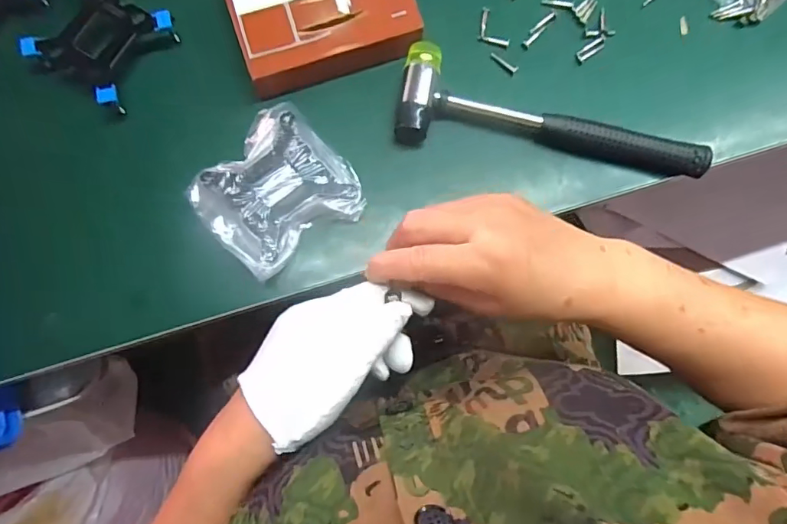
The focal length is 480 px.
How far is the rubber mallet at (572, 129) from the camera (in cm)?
37.4
